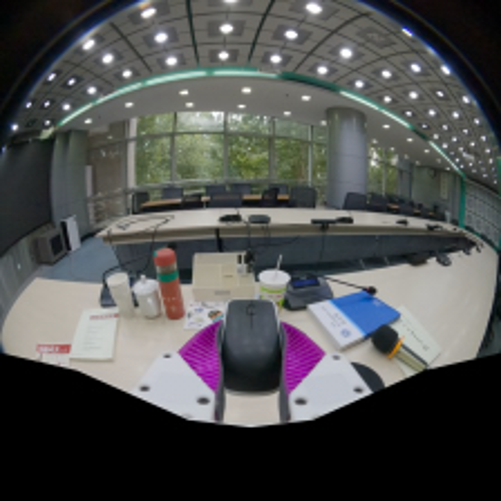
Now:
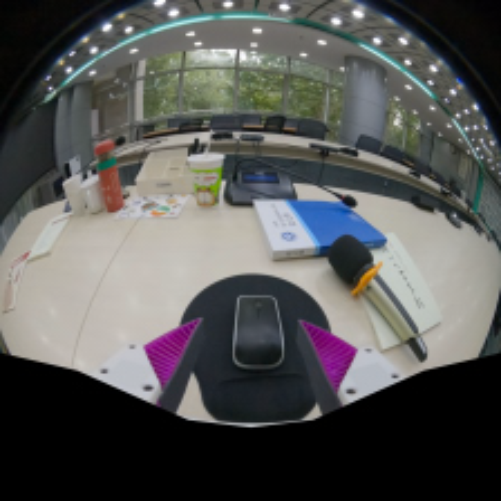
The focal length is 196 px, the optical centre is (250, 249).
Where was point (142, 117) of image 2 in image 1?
[134, 182]
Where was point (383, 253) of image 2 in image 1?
[399, 324]
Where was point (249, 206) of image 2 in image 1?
[304, 309]
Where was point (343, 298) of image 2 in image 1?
[384, 361]
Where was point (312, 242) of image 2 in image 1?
[360, 333]
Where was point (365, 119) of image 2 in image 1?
[349, 175]
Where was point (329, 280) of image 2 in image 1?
[373, 353]
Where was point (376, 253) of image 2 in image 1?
[395, 325]
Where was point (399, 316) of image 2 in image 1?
[416, 361]
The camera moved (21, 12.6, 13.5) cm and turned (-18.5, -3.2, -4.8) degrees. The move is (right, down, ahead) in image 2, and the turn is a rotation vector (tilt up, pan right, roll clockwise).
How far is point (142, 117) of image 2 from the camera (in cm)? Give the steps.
Same point in image 1: (134, 182)
Lens distortion: too large to triangulate
Depth by eye ~ 372.8 cm
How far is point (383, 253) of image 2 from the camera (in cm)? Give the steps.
Same point in image 1: (399, 324)
Lens distortion: too large to triangulate
Depth by eye ~ 38.3 cm
